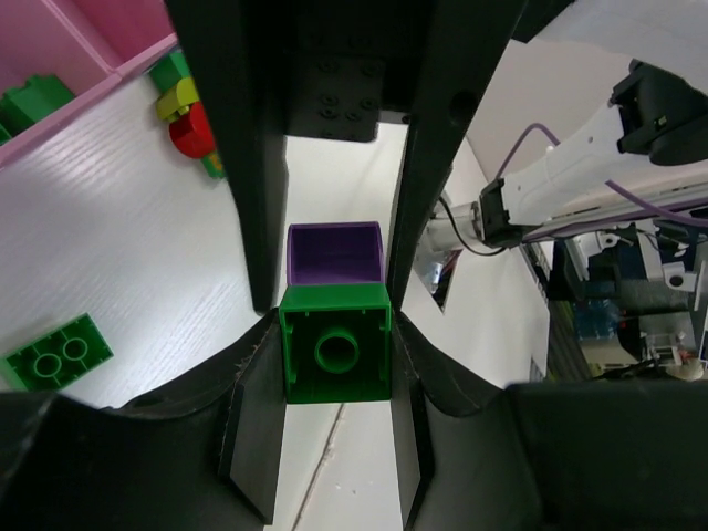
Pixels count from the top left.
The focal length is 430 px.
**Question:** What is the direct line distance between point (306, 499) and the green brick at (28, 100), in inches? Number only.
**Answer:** 14.5

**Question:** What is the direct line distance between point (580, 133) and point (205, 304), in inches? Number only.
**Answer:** 15.9

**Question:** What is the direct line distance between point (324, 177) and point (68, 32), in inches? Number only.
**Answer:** 11.5

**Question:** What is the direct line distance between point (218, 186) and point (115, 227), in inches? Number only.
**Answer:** 4.0

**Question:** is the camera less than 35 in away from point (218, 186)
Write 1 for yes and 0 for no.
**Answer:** 1

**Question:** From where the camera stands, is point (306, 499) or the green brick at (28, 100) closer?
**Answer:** green brick at (28, 100)

